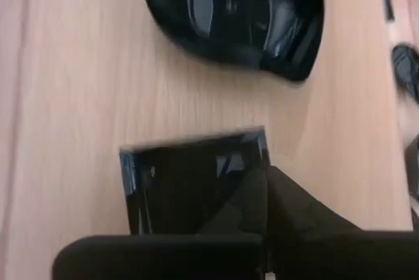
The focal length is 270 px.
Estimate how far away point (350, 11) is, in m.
0.16
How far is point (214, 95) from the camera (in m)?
0.14
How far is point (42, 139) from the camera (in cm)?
11.5
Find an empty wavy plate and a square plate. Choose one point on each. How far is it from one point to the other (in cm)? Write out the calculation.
Empty wavy plate: at (242, 19), depth ~ 11.9 cm
Square plate: at (193, 185), depth ~ 11.6 cm
Difference in the image plane ~ 7.6 cm
Depth difference = 11.9 - 11.6 = 0.3 cm
Distance = sqrt(difference in the image plane**2 + depth difference**2) = sqrt(7.6**2 + 0.3**2) = 7.6 cm
